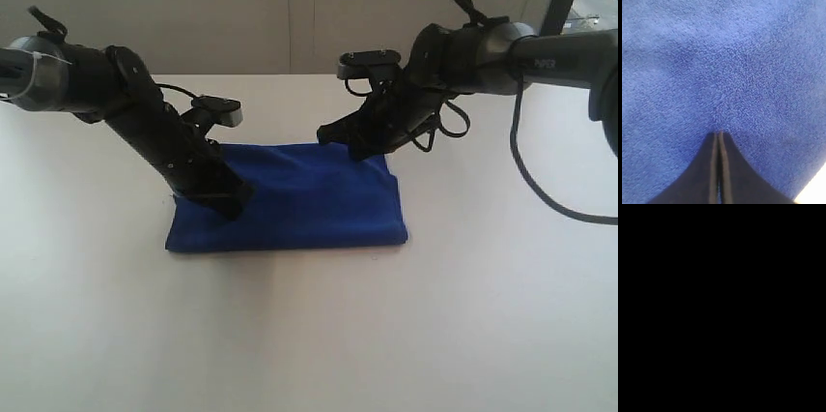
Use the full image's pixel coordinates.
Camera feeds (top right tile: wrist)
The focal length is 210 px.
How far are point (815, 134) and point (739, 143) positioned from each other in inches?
2.12

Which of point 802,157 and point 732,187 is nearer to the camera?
point 732,187

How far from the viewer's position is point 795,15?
13.1 cm

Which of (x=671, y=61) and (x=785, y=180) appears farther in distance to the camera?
(x=785, y=180)

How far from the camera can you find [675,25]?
0.11 m

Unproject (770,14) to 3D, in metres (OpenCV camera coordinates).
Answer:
(0.028, -0.053, 0.127)

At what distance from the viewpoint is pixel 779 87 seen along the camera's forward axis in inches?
5.15

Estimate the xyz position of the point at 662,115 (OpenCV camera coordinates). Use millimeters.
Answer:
(-33, 7, 113)

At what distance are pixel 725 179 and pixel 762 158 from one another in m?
0.06

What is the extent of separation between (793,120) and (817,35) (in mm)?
57

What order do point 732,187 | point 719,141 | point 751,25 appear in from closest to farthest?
point 732,187, point 719,141, point 751,25

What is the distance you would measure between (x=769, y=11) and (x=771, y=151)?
3.37 inches

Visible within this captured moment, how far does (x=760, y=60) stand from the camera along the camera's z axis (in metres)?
0.13

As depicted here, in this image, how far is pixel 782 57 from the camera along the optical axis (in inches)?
5.14

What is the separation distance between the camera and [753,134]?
0.13 m

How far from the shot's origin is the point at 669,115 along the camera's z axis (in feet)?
0.37

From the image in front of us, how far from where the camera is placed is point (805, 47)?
0.442 feet

